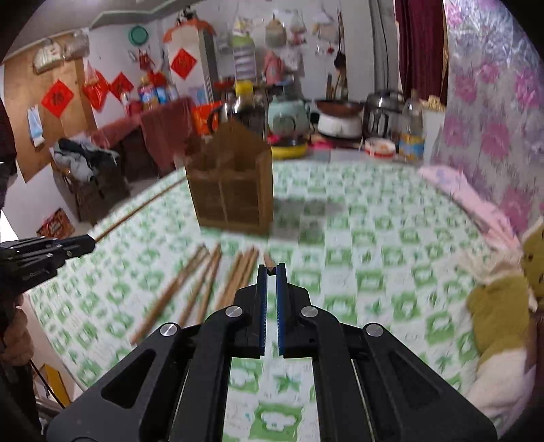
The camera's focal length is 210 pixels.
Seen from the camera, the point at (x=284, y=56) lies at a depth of 1847 millimeters.
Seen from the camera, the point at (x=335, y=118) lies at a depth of 862 millimeters.
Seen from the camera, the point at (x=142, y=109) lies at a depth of 1435 millimeters.
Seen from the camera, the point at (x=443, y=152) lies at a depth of 540 millimeters.
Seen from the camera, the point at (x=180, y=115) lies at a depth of 1830 millimeters.
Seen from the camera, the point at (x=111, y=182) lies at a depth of 1837 millimeters.
